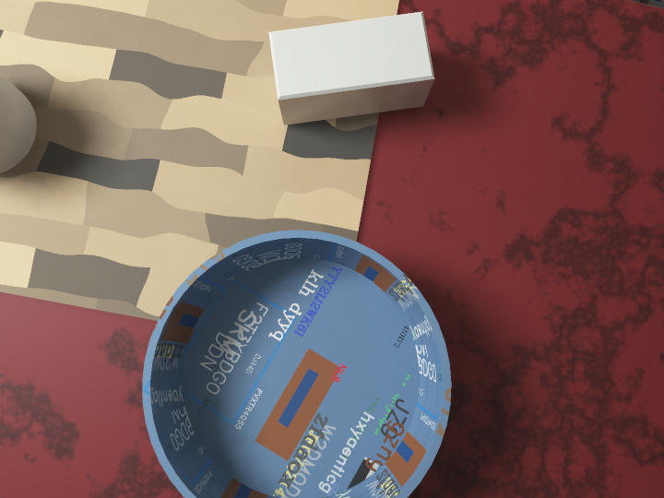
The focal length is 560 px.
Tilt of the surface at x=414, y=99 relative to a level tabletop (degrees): 90
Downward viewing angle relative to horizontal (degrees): 83
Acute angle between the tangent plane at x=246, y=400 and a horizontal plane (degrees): 0
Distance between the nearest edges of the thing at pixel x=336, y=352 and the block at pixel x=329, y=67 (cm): 7.1
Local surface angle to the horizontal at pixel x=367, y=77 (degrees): 0
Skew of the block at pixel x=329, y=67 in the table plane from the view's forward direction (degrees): 82
